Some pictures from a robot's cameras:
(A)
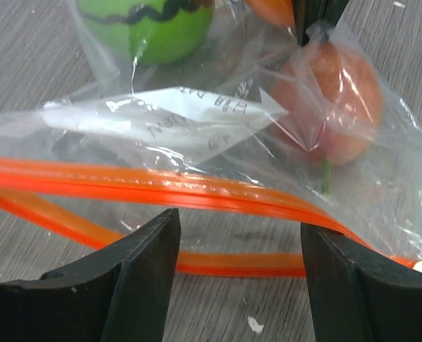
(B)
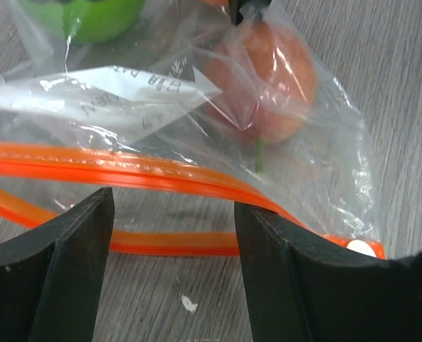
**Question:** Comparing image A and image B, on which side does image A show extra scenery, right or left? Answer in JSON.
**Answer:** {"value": "left"}

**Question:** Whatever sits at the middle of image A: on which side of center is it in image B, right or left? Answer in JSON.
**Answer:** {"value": "left"}

